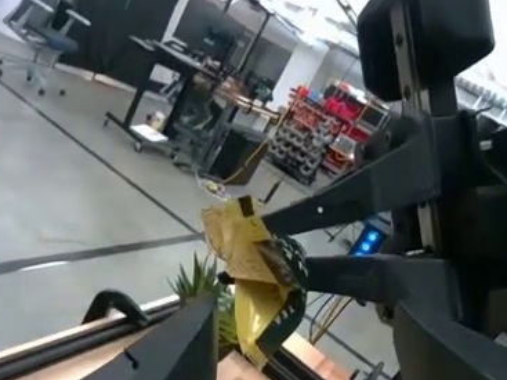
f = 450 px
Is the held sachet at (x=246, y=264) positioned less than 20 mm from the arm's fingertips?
no

